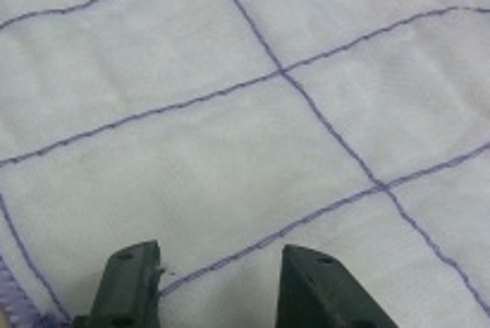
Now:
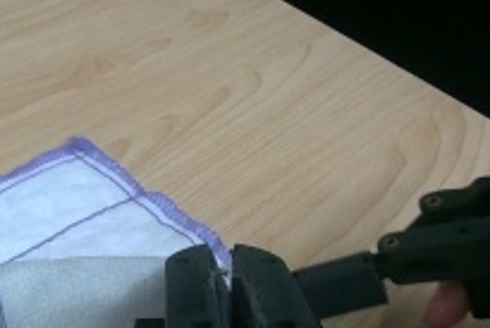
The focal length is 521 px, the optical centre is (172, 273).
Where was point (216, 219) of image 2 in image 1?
out of view
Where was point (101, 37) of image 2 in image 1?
out of view
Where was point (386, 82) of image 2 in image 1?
out of view
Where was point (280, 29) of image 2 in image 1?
out of view
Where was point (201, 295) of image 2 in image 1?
on the gripper
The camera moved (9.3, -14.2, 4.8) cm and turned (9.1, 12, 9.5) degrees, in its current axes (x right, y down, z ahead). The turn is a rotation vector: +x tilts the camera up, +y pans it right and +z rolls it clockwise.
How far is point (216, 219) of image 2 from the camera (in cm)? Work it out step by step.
Match in image 1: out of view, so can't triangulate
Estimated depth ≈ 24.4 cm
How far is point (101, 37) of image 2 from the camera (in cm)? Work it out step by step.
Match in image 1: out of view, so can't triangulate
Estimated depth ≈ 32.4 cm
